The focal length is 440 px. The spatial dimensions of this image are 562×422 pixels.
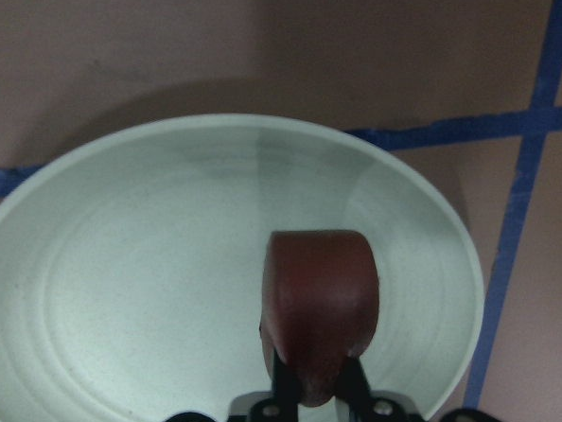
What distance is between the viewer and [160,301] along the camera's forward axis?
0.18m

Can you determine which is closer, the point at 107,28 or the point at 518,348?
the point at 107,28

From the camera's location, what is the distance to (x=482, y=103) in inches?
6.25

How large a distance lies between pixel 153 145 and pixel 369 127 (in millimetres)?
75

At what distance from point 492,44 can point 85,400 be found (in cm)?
21.8

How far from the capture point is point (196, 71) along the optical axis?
0.14 metres

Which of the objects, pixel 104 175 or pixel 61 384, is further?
pixel 61 384

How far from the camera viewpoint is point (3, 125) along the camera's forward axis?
5.51 inches

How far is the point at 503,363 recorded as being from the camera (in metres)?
0.23

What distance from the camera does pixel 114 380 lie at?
0.20 m

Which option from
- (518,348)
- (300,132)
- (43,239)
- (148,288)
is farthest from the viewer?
(518,348)

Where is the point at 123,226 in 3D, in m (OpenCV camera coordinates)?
(-0.057, 0.006, 0.159)

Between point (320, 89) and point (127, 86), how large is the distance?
2.46 inches

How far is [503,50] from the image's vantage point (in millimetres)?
150

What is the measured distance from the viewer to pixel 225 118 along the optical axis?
0.12m

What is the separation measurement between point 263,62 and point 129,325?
0.12 metres

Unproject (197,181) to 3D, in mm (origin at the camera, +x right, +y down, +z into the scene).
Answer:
(-29, -10, 154)

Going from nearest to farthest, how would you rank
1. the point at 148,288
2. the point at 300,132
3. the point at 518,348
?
the point at 300,132 → the point at 148,288 → the point at 518,348

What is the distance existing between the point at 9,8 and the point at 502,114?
0.16 metres

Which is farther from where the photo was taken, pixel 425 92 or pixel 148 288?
pixel 148 288

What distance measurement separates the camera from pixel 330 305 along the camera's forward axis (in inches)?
5.36

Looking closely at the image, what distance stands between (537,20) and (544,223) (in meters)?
0.09

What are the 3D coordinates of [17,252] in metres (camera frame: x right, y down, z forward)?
(-0.088, 0.014, 0.146)
